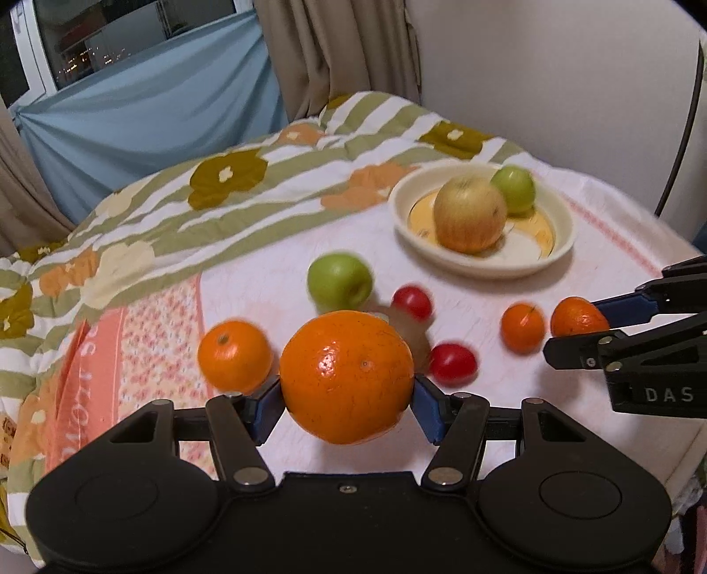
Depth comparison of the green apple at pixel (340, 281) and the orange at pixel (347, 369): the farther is the green apple.
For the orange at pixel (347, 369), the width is 2.2in.
